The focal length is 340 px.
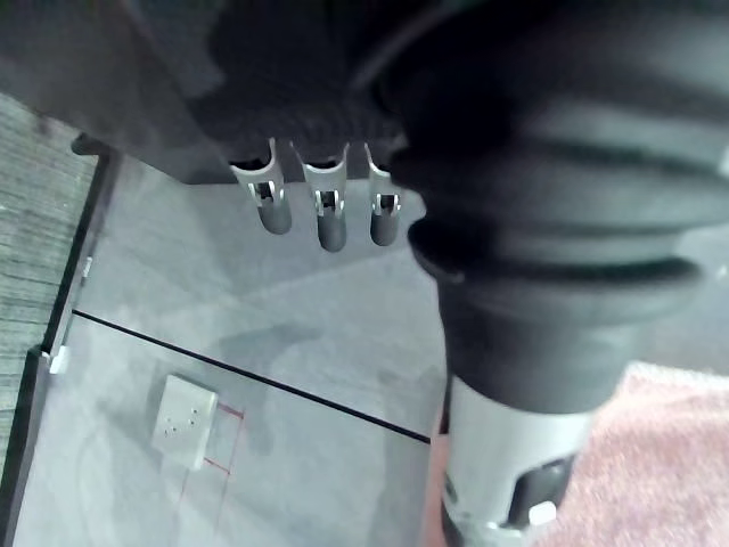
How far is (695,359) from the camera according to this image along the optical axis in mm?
181

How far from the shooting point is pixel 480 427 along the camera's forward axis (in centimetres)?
8.7

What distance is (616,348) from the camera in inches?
2.68

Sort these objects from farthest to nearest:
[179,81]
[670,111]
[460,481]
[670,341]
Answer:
[670,341], [460,481], [179,81], [670,111]

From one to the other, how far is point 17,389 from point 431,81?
0.691 meters

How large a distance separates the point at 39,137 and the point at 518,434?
2.218ft

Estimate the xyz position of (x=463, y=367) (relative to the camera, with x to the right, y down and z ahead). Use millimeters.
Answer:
(21, 19, 81)

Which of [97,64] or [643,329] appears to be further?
[97,64]

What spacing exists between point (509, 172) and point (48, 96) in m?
0.185

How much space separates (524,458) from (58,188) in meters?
0.666

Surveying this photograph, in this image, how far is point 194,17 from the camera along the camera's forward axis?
0.198ft

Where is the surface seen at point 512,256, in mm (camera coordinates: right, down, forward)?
(25, -5, 61)

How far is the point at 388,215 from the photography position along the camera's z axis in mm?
160

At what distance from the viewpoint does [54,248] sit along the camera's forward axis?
1.648 ft

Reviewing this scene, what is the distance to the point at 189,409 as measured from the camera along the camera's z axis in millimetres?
377

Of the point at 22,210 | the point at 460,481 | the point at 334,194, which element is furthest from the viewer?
the point at 22,210

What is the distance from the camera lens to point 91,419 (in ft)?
1.481

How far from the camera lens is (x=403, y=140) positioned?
7.6 cm

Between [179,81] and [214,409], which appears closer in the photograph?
[179,81]

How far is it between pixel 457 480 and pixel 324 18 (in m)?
0.124

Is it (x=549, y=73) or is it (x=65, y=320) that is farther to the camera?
(x=65, y=320)

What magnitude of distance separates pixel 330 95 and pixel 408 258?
8.26 inches

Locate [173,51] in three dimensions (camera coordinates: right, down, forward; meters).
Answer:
(-0.038, -0.044, 0.065)
